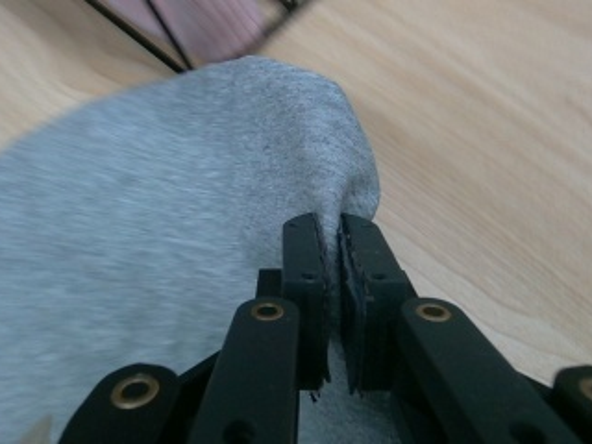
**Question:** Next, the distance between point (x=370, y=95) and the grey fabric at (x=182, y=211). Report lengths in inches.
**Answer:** about 3.8 inches

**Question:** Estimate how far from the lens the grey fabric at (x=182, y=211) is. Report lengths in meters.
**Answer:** about 0.160 meters

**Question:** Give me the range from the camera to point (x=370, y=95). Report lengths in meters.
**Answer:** about 0.179 meters

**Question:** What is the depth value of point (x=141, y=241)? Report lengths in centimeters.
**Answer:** about 15.5 centimeters

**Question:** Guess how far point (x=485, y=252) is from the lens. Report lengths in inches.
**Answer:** about 6.1 inches

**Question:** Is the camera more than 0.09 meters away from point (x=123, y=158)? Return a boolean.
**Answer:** true

